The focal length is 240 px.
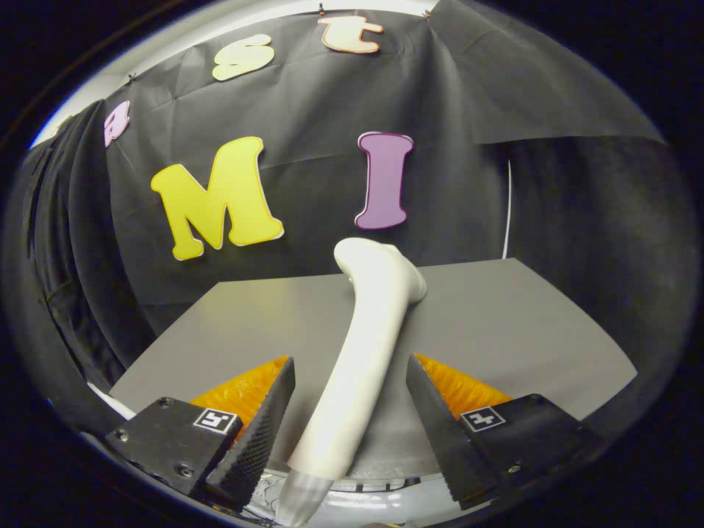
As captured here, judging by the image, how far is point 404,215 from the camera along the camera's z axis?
1.929ft

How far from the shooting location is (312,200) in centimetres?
55.8

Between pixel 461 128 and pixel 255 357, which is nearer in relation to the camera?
pixel 255 357

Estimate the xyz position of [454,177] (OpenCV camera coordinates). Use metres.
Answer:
(0.254, -0.249, 0.512)

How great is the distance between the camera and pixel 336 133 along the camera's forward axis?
488 mm

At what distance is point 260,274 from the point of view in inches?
24.18

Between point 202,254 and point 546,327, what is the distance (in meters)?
0.732

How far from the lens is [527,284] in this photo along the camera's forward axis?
0.218 metres

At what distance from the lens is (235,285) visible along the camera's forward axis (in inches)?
13.42

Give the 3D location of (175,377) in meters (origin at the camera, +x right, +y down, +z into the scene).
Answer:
(-0.167, 0.122, 0.148)

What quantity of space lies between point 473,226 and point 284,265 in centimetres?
51.1

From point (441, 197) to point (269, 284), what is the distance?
46.8 centimetres

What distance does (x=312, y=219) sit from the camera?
57.7 cm

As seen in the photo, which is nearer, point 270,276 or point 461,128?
point 461,128

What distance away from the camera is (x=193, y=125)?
1.396 ft

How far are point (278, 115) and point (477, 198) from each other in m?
0.555

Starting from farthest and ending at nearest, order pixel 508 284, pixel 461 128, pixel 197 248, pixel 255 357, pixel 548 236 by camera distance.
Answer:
pixel 197 248
pixel 461 128
pixel 548 236
pixel 508 284
pixel 255 357
